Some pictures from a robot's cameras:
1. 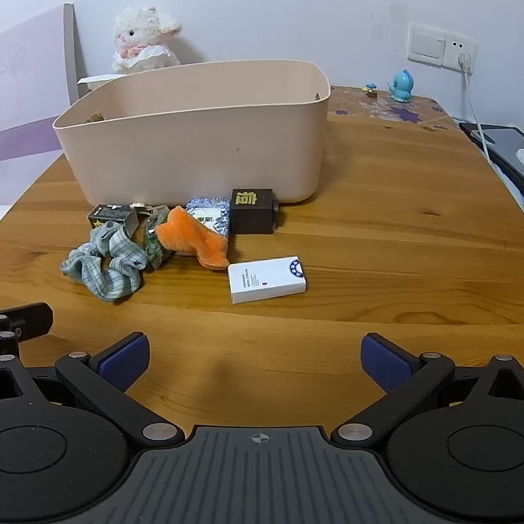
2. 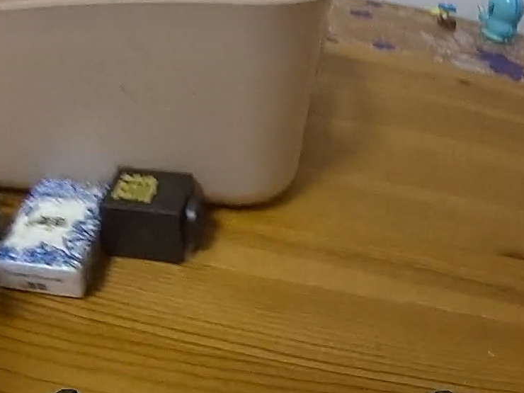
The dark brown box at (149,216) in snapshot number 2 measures forty-eight millimetres across.
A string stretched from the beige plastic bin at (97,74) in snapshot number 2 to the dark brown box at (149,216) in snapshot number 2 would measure sixty-eight millimetres.
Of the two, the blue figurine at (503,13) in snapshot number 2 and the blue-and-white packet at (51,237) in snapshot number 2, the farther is the blue figurine.
